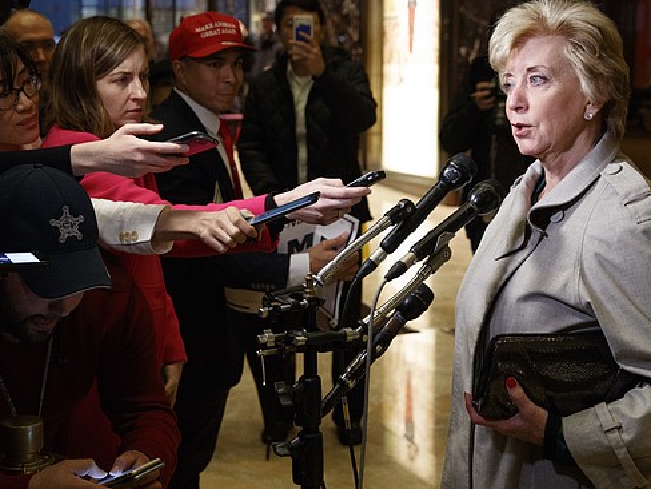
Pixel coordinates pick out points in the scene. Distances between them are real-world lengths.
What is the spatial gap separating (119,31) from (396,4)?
734cm

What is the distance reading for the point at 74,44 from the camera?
2963 millimetres

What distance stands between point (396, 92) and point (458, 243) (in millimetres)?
2325

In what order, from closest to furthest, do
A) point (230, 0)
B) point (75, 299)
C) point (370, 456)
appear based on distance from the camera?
point (75, 299)
point (370, 456)
point (230, 0)

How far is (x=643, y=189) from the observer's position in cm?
211

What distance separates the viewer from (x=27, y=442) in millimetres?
1914

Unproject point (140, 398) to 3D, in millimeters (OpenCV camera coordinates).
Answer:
(-379, 316, 2305)

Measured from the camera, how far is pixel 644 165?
721cm

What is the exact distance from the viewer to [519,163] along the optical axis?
518 cm

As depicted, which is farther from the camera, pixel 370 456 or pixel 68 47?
pixel 370 456

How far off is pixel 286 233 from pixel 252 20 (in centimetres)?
1005

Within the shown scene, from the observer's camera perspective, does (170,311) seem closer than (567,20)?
No

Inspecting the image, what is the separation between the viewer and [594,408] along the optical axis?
2054 mm

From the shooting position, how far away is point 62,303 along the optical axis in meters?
2.02

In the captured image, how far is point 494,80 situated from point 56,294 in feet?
11.1

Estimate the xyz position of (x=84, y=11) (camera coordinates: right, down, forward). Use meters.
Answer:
(-2.84, -2.74, 13.23)

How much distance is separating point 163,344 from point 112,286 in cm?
72

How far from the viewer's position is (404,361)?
19.0 ft

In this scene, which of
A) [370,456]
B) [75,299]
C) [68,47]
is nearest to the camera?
[75,299]

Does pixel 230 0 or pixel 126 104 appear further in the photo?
pixel 230 0

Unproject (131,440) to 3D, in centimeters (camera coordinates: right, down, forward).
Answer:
(-38, 39, 223)

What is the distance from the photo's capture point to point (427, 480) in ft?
13.9

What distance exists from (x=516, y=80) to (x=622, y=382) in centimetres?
62
